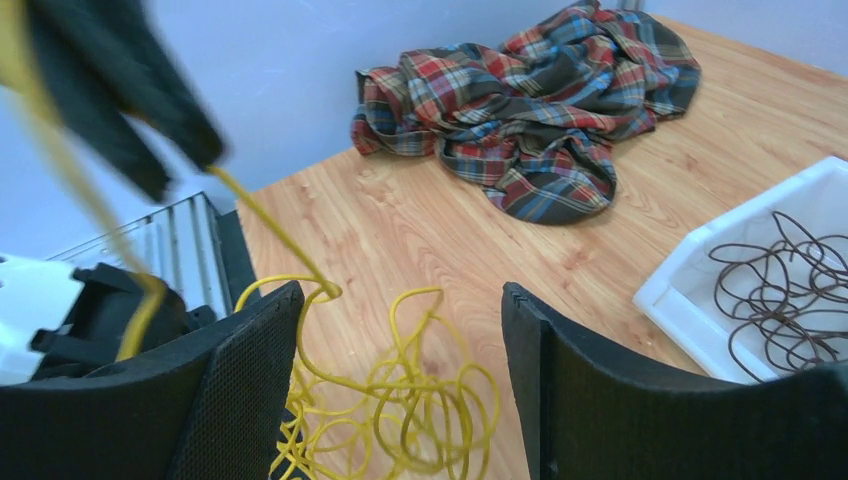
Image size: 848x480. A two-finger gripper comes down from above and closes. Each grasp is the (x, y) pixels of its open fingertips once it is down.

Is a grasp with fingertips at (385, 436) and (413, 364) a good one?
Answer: Yes

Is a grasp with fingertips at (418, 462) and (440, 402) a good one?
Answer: No

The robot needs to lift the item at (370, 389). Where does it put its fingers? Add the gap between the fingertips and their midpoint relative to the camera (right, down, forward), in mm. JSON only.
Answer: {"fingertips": [[383, 368], [391, 424]], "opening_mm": 48, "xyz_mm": [-26, 127, 346]}

